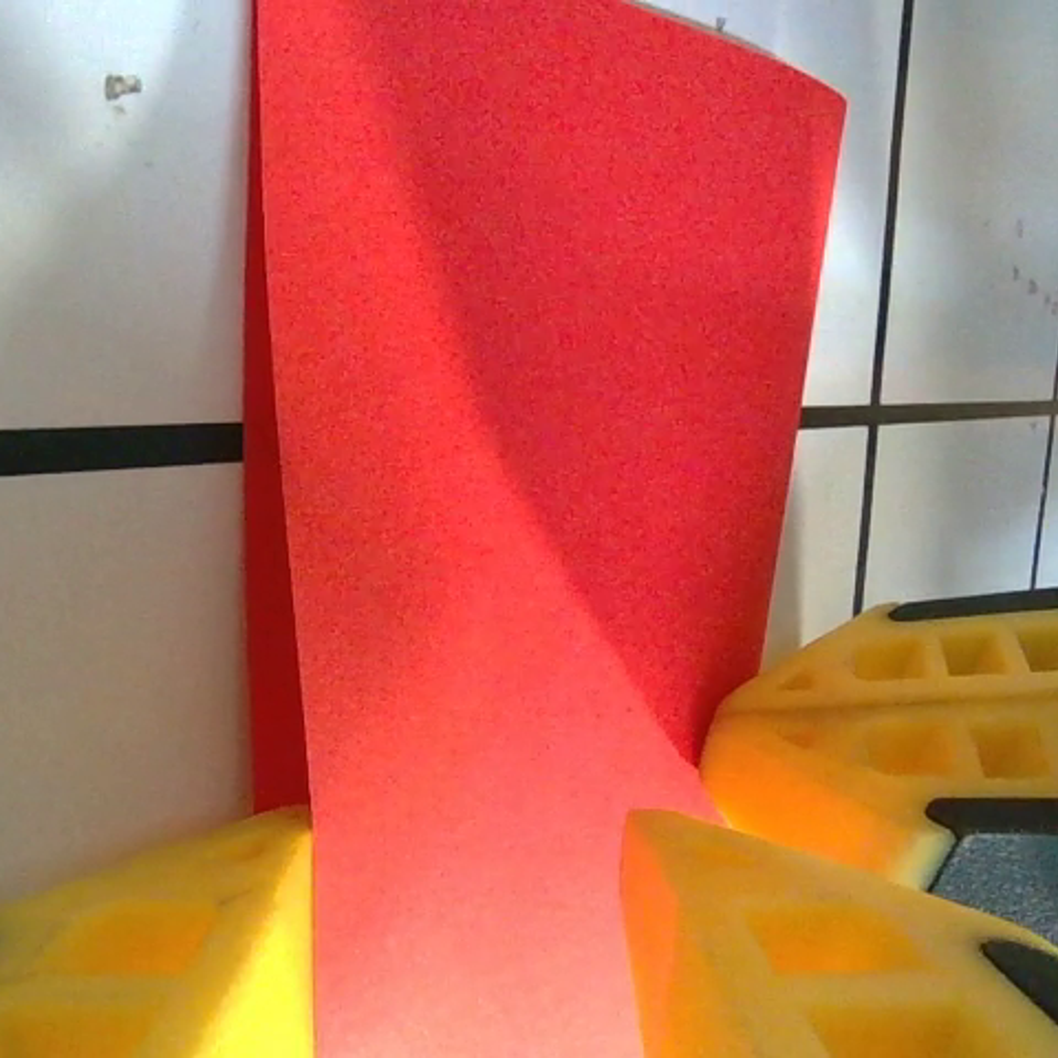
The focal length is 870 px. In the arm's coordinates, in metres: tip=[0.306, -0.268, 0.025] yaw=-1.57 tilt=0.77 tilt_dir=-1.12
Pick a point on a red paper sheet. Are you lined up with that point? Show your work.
Red paper sheet: pixel (547, 210)
Spot straight below the gripper: (392, 802)
Offset right in the image ~ 0.023 m
Offset up in the image ~ 0.071 m
Image right, in the arm's axes = (cos(yaw), sin(yaw)) = (cos(-1.57), sin(-1.57)) = (0.001, -1.000)
Image up, in the arm's axes = (-sin(yaw), cos(yaw)) = (1.000, 0.001)
Move = offset right * image right + offset up * image up = 0.023 * (0.001, -1.000) + 0.071 * (1.000, 0.001) = (0.071, -0.023) m
Target = tip + move = (0.306, -0.268) + (0.071, -0.023) = (0.377, -0.291) m
Distance to move = sqrt(0.071**2 + (-0.023)**2) = 0.075 m
Lined up (within 0.02 m)? 0.075 >= 0.02, so no
